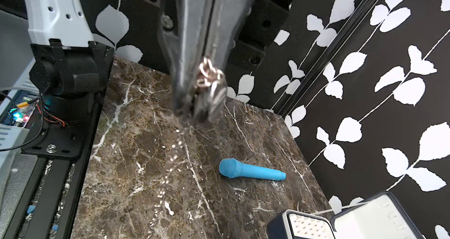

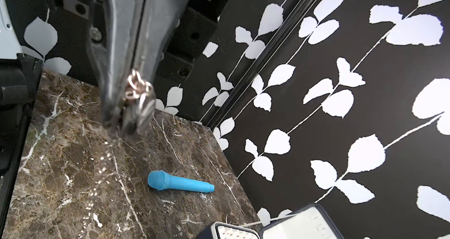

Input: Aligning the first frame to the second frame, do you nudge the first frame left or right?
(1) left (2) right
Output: (1)
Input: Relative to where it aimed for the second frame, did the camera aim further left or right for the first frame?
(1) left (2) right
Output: (1)
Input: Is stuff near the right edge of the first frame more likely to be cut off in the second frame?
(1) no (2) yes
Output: (1)
